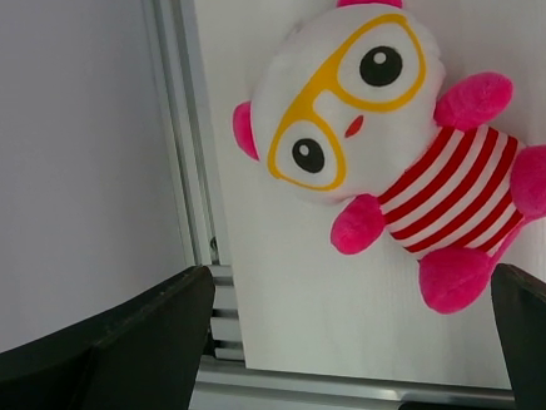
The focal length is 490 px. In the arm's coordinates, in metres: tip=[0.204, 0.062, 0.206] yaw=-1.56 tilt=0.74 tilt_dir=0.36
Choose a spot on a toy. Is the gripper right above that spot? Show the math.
Toy: pixel (345, 119)
Where the gripper would land: (422, 210)
Gap right in the image: about -0.036 m
Gap up in the image: about 0.049 m
Image right, in the arm's axes = (cos(yaw), sin(yaw)) = (cos(-1.56), sin(-1.56)) = (0.011, -1.000)
Image up, in the arm's axes = (-sin(yaw), cos(yaw)) = (1.000, 0.011)
Move = gap right * image right + gap up * image up = -0.036 * (0.011, -1.000) + 0.049 * (1.000, 0.011) = (0.049, 0.037) m
Goal = tip + move = (0.204, 0.062) + (0.049, 0.037) = (0.253, 0.099) m
Length of the move = sqrt(0.049^2 + 0.037^2) = 0.061 m
Lined up (within 0.02 m)? 0.061 >= 0.02, so no
